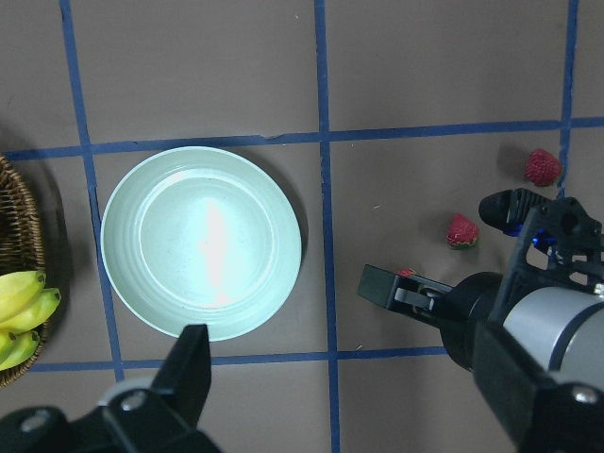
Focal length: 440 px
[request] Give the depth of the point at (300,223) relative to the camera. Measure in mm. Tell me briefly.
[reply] 458 millimetres or so.
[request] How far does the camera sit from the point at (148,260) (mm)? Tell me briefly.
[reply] About 459 millimetres.
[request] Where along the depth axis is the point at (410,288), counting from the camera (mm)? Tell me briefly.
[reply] I'd say 328 millimetres.
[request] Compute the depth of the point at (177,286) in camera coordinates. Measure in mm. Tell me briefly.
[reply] That's 465 millimetres.
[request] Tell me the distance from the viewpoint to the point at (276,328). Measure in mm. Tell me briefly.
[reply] The point at (276,328) sits about 482 millimetres away.
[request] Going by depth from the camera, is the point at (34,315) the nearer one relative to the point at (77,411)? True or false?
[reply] true
